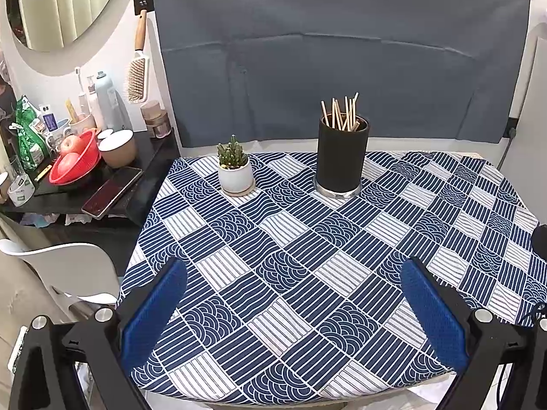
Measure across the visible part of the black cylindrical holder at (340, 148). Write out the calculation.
Physical size ≈ 10.3 cm
Edges: (317, 155), (364, 158)
Apparent size = √((364 − 317)² + (158 − 155)²) = 47 px
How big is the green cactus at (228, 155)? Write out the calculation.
Physical size ≈ 5.8 cm
Edges: (219, 161), (242, 147)
Apparent size = √((242 − 219)² + (161 − 147)²) = 27 px
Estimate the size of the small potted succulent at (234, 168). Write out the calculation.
Physical size ≈ 12.4 cm
Edges: (229, 140), (239, 195)
Apparent size = √((239 − 229)² + (195 − 140)²) = 56 px
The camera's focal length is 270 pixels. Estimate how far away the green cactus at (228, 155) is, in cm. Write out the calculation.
Distance = focal length × physical size ÷ apparent size = 270 × 5.8 ÷ 27 = 58.0 cm
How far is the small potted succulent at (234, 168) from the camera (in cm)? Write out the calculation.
Distance = focal length × physical size ÷ apparent size = 270 × 12.4 ÷ 56 = 59.8 cm
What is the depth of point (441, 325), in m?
0.070
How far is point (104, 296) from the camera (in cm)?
54.3
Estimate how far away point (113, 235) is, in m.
0.545
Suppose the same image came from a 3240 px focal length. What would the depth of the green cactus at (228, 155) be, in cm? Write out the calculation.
Distance = focal length × physical size ÷ apparent size = 3240 × 5.8 ÷ 27 = 696.0 cm
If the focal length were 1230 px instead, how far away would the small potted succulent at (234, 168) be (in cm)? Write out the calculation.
Distance = focal length × physical size ÷ apparent size = 1230 × 12.4 ÷ 56 = 272.4 cm
